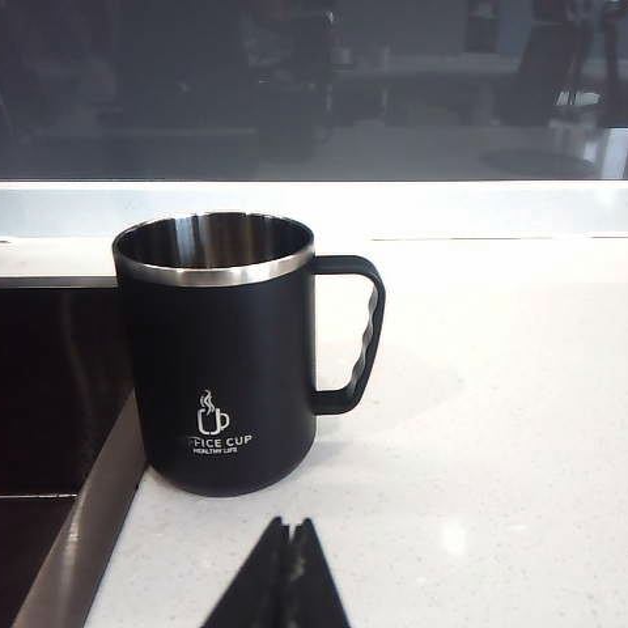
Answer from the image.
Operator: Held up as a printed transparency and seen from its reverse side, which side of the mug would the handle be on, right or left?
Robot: left
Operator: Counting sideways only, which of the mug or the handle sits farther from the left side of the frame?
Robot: the handle
